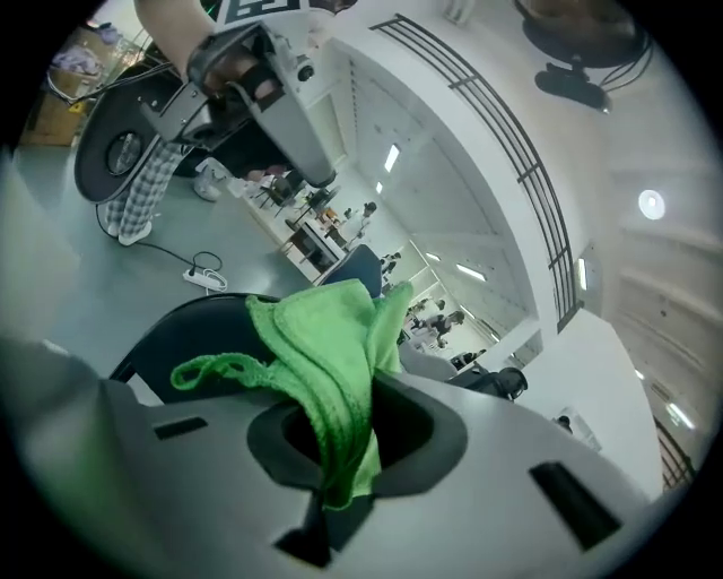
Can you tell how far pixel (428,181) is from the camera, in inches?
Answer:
About 114.8 inches
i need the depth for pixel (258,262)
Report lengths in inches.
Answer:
About 50.6 inches
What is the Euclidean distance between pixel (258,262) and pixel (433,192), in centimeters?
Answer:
About 343.7 centimeters
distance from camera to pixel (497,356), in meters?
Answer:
About 2.180 meters
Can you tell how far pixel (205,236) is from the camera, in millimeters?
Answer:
About 911 millimeters
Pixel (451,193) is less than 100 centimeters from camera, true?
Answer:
No
